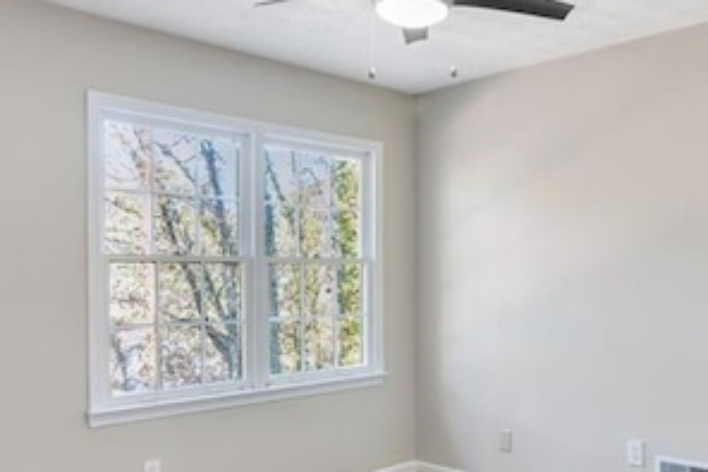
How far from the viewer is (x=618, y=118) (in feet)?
13.2

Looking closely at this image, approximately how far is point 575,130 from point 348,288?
166 centimetres

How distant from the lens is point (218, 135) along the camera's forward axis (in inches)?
164

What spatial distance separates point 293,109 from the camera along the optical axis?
175 inches

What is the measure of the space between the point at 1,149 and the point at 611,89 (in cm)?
297

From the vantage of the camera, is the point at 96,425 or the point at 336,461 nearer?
the point at 96,425

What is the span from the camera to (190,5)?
3.56 metres

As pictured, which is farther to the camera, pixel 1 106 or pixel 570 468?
pixel 570 468

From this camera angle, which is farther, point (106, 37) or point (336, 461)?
point (336, 461)

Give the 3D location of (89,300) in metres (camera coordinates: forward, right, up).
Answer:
(3.57, -1.20, -0.31)

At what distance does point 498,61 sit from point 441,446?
2422mm

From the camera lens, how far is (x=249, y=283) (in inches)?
165

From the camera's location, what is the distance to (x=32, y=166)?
346cm

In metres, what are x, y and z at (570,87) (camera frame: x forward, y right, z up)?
(4.24, 1.22, 0.82)

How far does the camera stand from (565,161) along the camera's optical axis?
4247 millimetres

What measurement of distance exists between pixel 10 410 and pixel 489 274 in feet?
8.87

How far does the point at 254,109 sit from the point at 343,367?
1.62 m

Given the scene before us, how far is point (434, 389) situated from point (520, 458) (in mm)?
783

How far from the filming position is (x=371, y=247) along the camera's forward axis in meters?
4.85

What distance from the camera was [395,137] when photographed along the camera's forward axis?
16.5 feet

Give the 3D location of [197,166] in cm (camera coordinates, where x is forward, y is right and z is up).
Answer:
(408, -80, 34)
